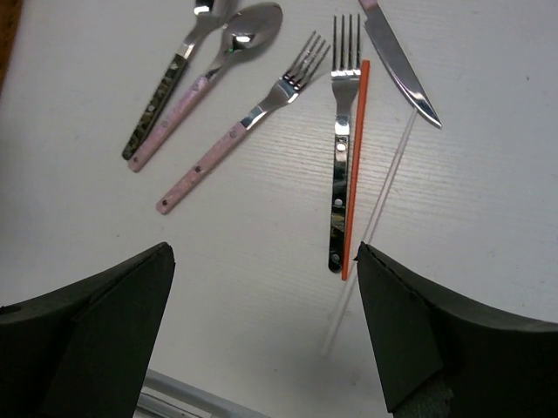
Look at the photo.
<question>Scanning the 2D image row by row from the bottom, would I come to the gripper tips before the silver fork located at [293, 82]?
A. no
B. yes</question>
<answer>B.</answer>
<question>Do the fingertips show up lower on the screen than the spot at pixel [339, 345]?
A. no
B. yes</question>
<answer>A.</answer>
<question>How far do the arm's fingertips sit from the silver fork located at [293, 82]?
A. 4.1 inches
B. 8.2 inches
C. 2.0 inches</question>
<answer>B.</answer>
